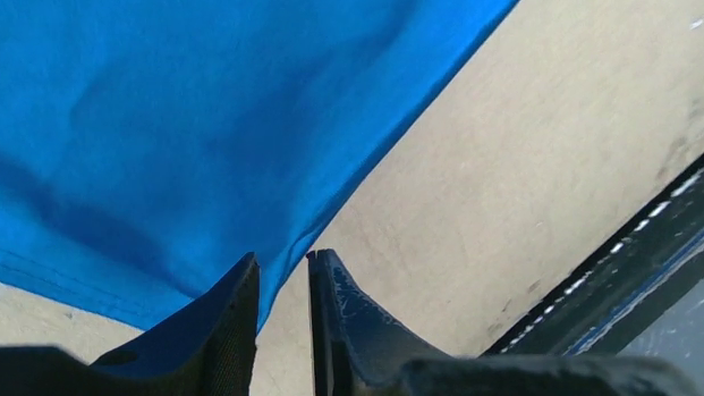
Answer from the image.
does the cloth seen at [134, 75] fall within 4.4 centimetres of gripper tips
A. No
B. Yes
A
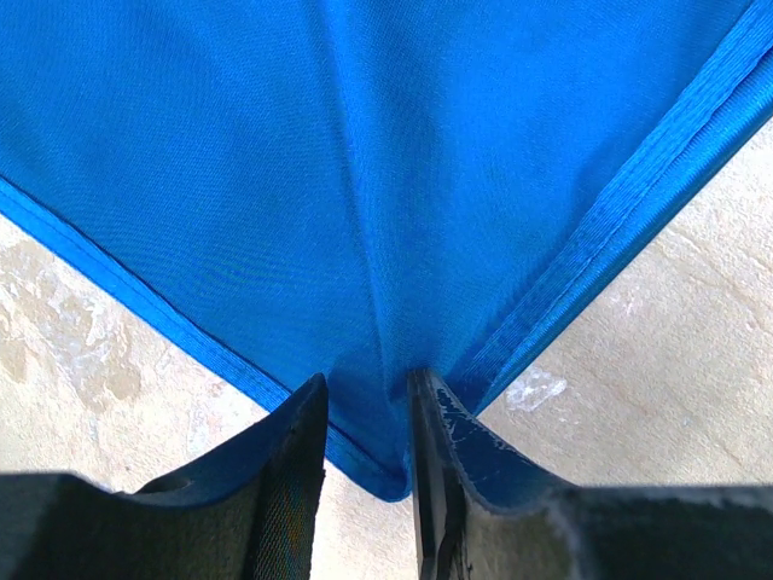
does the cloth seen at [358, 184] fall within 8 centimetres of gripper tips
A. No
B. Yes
B
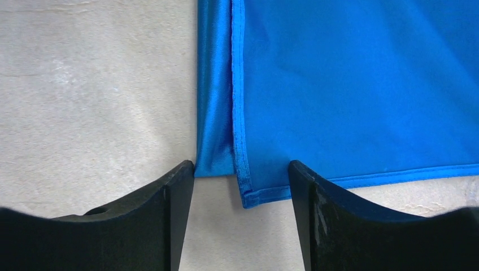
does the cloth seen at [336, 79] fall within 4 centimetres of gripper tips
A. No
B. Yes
A
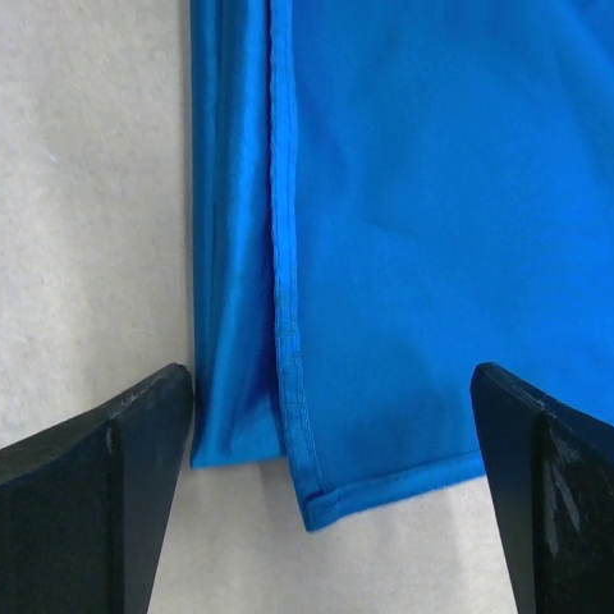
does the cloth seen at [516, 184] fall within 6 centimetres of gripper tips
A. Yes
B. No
B
